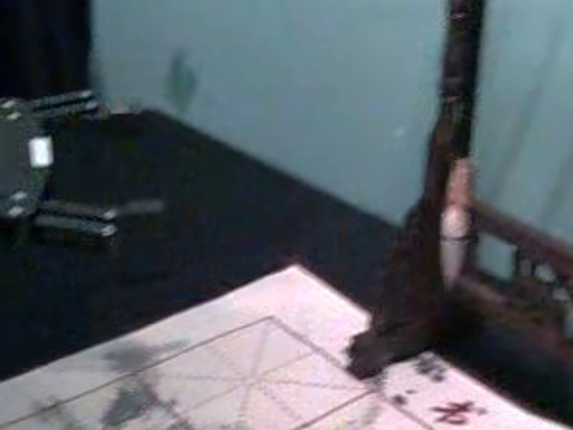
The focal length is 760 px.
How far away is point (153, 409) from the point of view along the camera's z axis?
411 millimetres

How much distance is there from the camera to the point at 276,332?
475mm

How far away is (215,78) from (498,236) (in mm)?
468

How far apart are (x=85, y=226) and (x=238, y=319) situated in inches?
5.98

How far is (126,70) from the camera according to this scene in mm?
937

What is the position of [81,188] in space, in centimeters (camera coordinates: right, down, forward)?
(-17.7, -2.2, 68.7)

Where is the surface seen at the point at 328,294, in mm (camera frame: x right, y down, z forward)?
(29, 54, 514)

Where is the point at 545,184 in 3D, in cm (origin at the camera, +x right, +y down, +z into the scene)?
(17.0, -2.0, 49.2)

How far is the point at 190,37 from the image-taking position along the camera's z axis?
80.4 cm

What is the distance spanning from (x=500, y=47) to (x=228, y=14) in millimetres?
319

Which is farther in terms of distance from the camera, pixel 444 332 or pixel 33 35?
pixel 33 35

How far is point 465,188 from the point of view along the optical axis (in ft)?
1.243

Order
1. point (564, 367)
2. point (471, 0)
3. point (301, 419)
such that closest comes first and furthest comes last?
point (471, 0) → point (301, 419) → point (564, 367)

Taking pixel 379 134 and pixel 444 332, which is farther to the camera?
pixel 379 134

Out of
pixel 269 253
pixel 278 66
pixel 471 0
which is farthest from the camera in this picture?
pixel 278 66

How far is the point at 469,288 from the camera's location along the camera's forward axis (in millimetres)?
401

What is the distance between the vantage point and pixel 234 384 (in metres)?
0.428

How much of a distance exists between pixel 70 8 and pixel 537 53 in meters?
0.642

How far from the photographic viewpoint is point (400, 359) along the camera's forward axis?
17.45 inches

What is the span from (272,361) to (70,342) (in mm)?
127

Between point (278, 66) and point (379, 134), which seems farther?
point (278, 66)

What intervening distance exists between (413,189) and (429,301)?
17.5 cm

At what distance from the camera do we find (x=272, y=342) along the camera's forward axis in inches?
18.33
